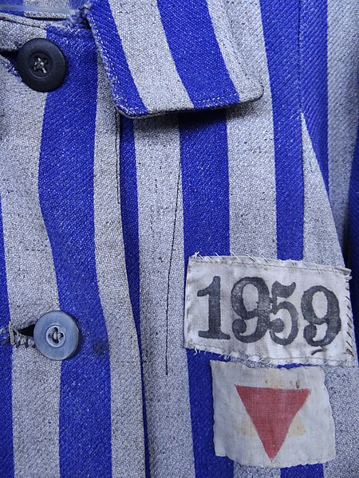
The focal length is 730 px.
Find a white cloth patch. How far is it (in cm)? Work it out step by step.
Pixel: (269, 310)
Opposite edges: (186, 299), (352, 323)
Span in pixels = √((352 - 186)² + (323 - 299)²) = 168 px
Real span ≈ 7.2 cm
Distance from the camera = focal length · real span / span in pixels = 730 · 7.2 / 168 = 31.3 cm
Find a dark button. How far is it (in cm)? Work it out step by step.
Pixel: (41, 64)
Opposite edges: (30, 40), (52, 90)
Span in pixels = √((52 - 30)² + (90 - 40)²) = 55 px
Real span ≈ 2.3 cm
Distance from the camera = focal length · real span / span in pixels = 730 · 2.3 / 55 = 30.5 cm
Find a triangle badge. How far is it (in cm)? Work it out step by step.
Pixel: (272, 413)
Opposite edges: (270, 388), (276, 455)
Span in pixels = √((276 - 270)² + (455 - 388)²) = 67 px
Real span ≈ 2.9 cm
Distance from the camera = focal length · real span / span in pixels = 730 · 2.9 / 67 = 31.6 cm
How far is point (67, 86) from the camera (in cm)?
31.5
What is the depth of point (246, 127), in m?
0.320
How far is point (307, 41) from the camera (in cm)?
31.8
